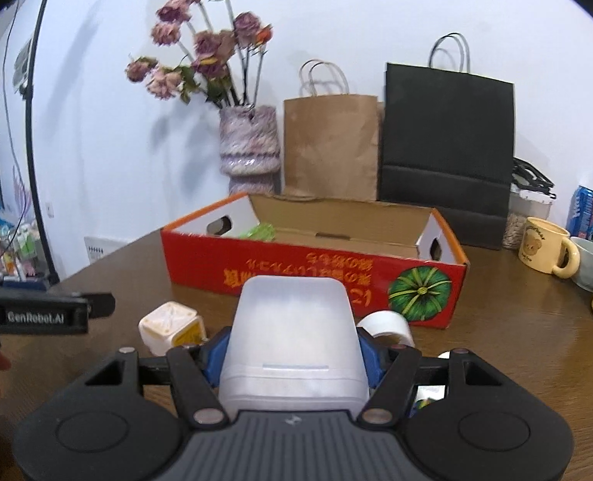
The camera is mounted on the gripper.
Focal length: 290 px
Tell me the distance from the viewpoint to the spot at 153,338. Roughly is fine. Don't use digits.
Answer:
twenty centimetres
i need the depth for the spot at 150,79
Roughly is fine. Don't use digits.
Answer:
forty-five centimetres
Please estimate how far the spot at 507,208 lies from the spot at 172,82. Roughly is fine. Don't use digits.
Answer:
sixty-eight centimetres
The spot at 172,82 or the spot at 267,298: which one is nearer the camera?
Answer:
the spot at 267,298
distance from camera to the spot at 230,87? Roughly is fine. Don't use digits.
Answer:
fifty-two centimetres
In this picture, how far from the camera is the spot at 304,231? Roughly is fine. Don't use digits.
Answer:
fifty centimetres
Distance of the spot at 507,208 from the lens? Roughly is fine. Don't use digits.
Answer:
forty-two centimetres
